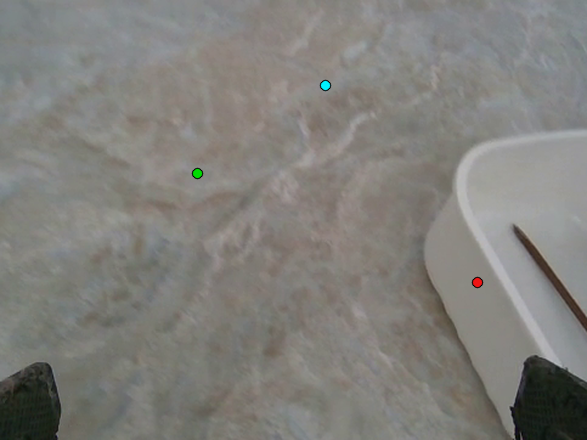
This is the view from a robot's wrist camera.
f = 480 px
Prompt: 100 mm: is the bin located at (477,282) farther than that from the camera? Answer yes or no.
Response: yes

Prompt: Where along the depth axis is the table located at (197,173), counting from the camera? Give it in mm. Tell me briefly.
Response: Maybe 289 mm.

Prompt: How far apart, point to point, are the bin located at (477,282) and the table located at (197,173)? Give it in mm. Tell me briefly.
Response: About 168 mm, straight-line.

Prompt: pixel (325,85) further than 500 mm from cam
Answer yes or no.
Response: no

